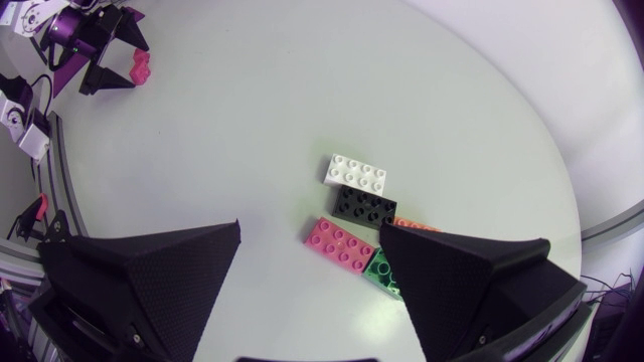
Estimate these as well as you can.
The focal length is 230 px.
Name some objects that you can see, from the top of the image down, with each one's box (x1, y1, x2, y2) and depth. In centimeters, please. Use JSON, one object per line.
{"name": "pink toy brick", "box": [133, 48, 150, 63], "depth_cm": 27.9}
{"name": "pink toy brick", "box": [129, 62, 151, 85], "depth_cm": 27.1}
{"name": "white toy brick", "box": [324, 154, 386, 196], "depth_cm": 24.4}
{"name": "black toy brick", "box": [332, 185, 396, 229], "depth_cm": 22.9}
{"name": "pink toy brick", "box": [305, 217, 374, 275], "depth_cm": 20.8}
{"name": "green toy brick", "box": [362, 248, 401, 300], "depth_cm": 20.0}

